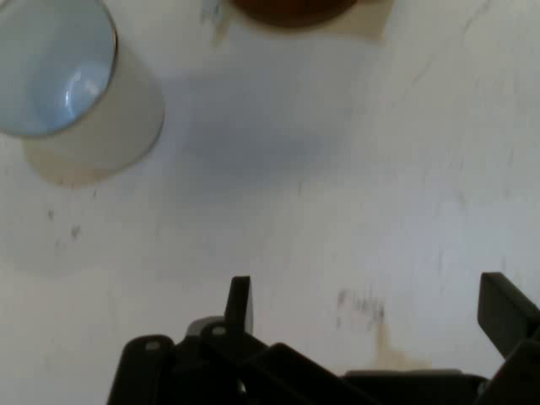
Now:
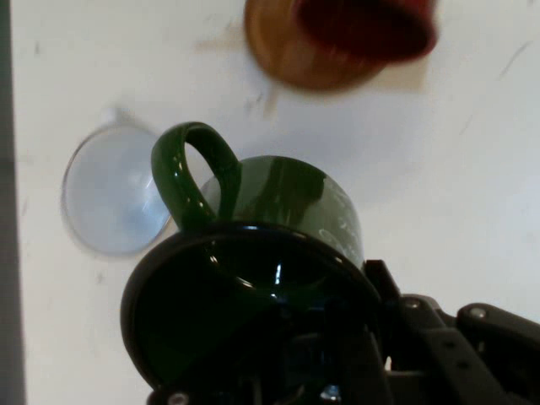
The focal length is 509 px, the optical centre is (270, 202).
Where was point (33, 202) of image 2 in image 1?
out of view
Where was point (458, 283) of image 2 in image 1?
[385, 231]
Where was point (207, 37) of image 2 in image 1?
out of view
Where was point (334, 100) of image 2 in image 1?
[291, 36]
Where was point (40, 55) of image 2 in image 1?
out of view
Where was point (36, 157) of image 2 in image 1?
out of view
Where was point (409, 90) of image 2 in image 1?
[368, 39]
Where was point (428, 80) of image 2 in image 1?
[387, 32]
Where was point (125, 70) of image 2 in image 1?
out of view
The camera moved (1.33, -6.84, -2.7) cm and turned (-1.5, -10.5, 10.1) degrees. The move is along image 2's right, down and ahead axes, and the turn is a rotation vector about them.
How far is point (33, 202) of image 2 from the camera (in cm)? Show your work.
Match in image 1: out of view, so can't triangulate
Depth by eye ≈ 55.3 cm
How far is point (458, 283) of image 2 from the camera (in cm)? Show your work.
Match in image 1: (385, 231)
Lens distortion: small
With the camera's turn undone = (385, 231) rotated by (1.5, 10.5, -10.1) degrees = (490, 189)
Parallax in y = 189 - 283 = -94 px
Pixels from centre = 189 - 202 = -13 px
Depth = (focal length × move down - pixels from centre × move ahead) / parallax = (509 × (-6.84) - (-13) × (-2.7)) / (-94) = (-3481.56 - 35.1) / (-94) = -3516.66 / (-94) = 37.4 cm
